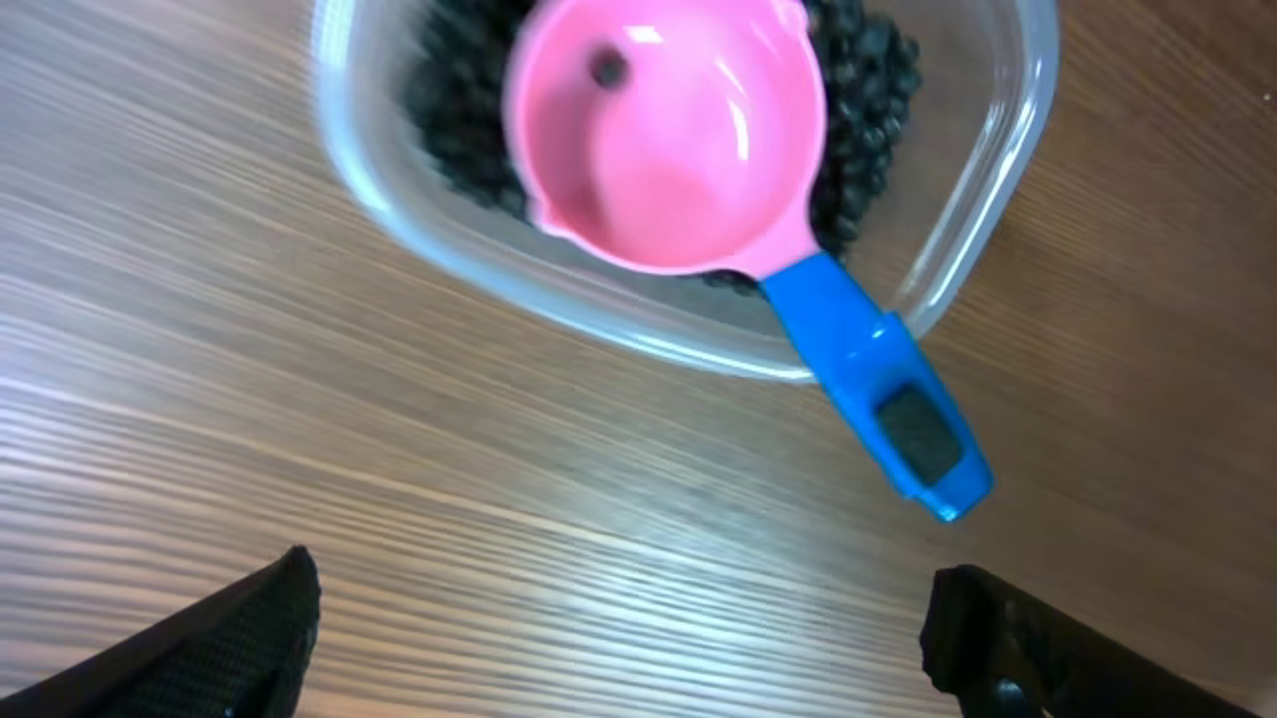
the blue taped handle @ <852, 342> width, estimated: 2.4 cm
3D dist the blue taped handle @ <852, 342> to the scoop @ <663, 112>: 7.9 cm
